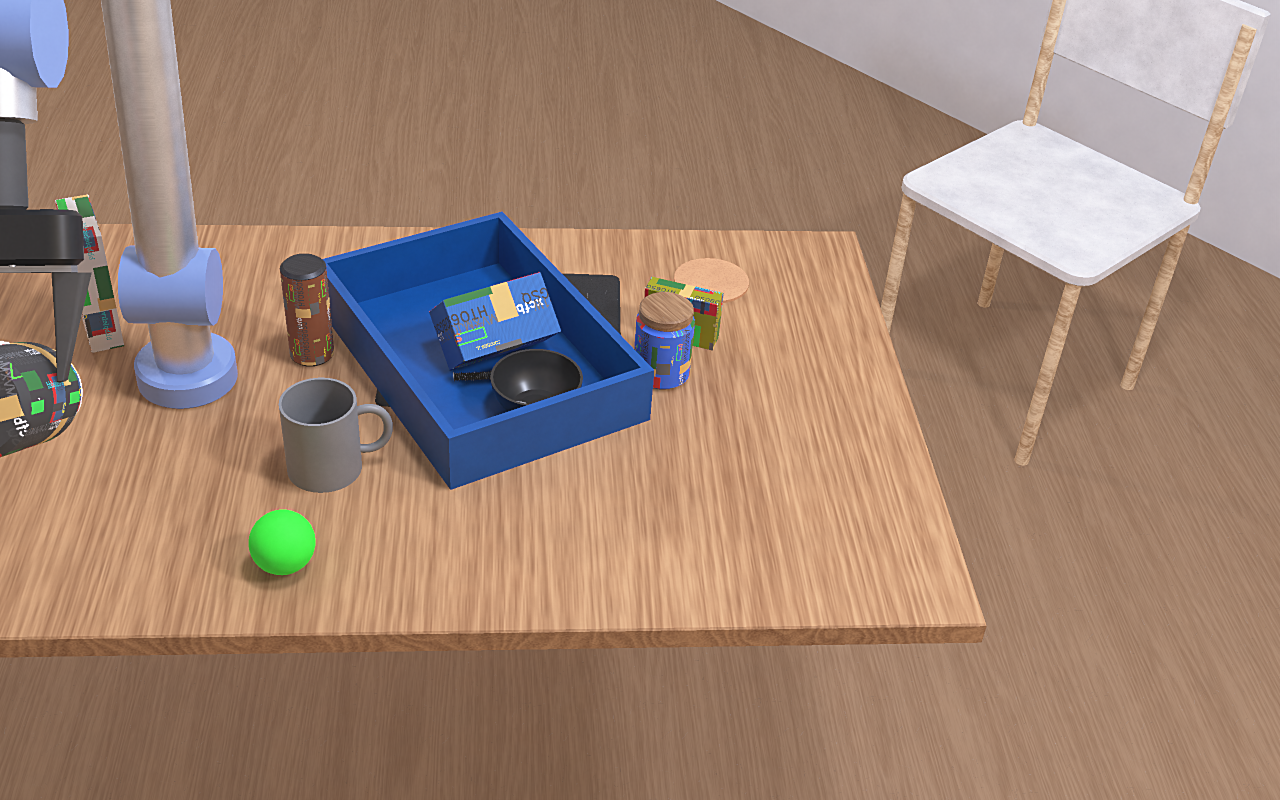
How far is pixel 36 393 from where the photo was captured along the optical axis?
1.118 metres

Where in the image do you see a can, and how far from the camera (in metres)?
[307,309], 1.720 metres

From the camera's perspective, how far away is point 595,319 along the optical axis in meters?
1.759

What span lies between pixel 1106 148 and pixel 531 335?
7.869 feet

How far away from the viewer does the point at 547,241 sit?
6.626 ft

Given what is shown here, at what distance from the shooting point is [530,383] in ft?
5.762

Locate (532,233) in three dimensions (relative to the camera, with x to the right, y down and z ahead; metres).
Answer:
(-0.149, -0.230, 2.033)

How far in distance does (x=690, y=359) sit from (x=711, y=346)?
75 millimetres

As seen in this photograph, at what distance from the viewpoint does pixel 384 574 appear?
1519 mm

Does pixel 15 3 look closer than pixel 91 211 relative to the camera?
Yes

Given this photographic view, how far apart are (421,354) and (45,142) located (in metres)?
2.279

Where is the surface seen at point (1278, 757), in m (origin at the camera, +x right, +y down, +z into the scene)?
(1.035, 0.580, 2.381)

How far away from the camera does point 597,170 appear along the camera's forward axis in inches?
145.42

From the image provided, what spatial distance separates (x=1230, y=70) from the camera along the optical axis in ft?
8.709

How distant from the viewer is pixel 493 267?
6.424 ft

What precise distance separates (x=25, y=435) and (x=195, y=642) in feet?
1.308

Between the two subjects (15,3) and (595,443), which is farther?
(595,443)

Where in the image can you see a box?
[494,321]
